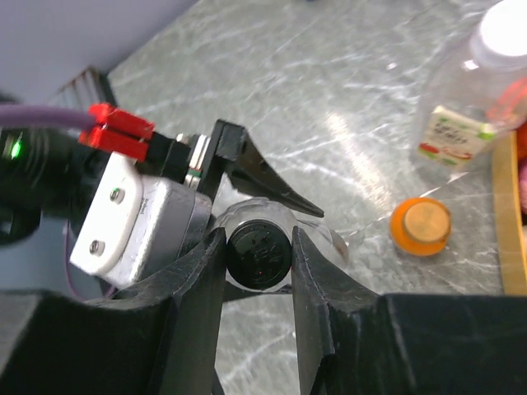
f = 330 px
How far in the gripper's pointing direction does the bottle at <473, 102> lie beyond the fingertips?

136 millimeters

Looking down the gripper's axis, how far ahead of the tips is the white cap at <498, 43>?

122 millimeters

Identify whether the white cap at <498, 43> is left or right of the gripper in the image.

Right

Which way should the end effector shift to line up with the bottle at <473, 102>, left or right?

Right

